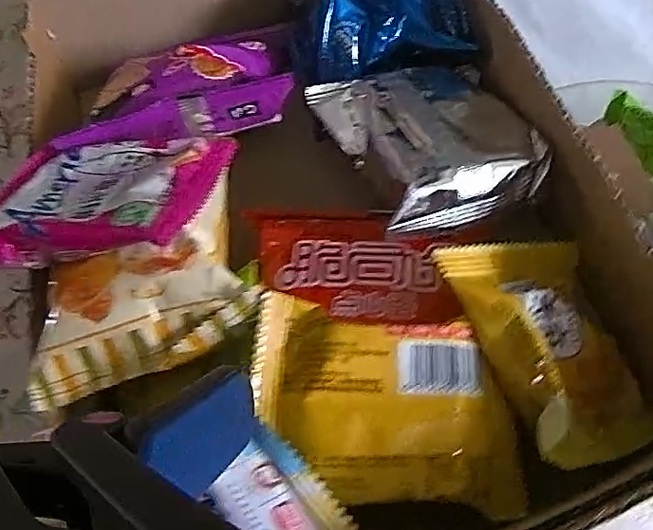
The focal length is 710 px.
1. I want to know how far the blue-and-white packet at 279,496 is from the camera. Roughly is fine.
about 177mm
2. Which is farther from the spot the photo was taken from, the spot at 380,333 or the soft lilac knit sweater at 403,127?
can't see any soft lilac knit sweater
